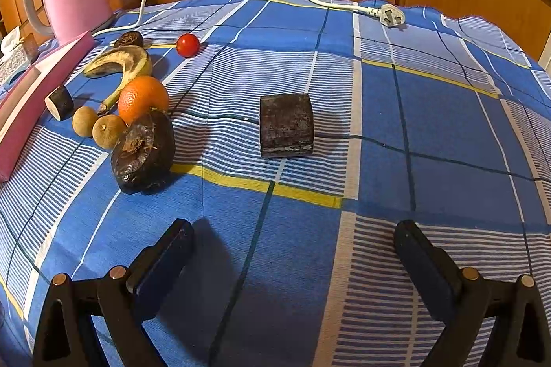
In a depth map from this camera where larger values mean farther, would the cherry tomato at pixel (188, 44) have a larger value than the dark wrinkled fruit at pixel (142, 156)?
yes
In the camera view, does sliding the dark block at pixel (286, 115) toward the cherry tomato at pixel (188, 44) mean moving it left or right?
left
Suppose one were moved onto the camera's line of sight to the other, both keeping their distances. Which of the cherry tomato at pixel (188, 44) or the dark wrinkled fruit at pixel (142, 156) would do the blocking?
the dark wrinkled fruit
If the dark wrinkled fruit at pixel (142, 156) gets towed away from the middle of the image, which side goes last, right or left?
right
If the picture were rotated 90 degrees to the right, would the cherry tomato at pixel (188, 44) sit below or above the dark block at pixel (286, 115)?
above
